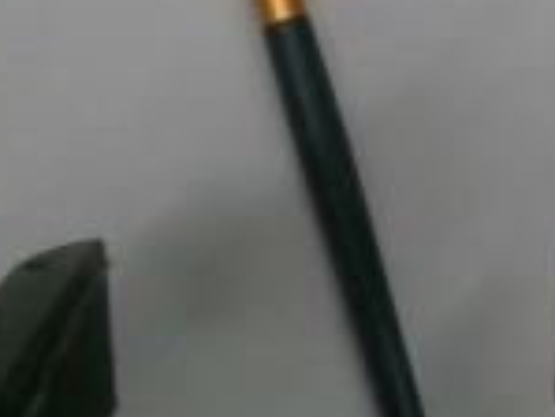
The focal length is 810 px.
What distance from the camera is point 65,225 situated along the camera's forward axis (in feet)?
0.412

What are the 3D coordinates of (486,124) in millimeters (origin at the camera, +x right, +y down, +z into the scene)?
(34, -14, 134)

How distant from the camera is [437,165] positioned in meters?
0.133

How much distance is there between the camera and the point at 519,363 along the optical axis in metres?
0.137

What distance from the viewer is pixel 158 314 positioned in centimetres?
12.8

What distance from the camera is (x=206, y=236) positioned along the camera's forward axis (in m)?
0.129

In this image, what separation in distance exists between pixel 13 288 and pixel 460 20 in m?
0.084

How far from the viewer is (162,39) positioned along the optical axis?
12.6cm

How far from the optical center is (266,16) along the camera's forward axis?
0.407ft

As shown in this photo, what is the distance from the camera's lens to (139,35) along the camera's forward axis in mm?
125

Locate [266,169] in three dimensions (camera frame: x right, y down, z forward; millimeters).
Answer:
(-2, -6, 129)

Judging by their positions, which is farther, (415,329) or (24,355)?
(415,329)

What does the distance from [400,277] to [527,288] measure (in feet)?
0.073

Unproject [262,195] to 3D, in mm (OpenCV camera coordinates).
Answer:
(-2, -2, 129)

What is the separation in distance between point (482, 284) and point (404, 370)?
0.77 inches

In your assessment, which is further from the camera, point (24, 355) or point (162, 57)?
point (162, 57)

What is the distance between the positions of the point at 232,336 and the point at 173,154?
0.101 feet

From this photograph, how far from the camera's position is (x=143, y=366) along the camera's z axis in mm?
129

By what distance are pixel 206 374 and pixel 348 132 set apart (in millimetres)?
45

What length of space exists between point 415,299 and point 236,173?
3.6 centimetres

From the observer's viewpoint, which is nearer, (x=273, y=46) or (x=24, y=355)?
(x=24, y=355)
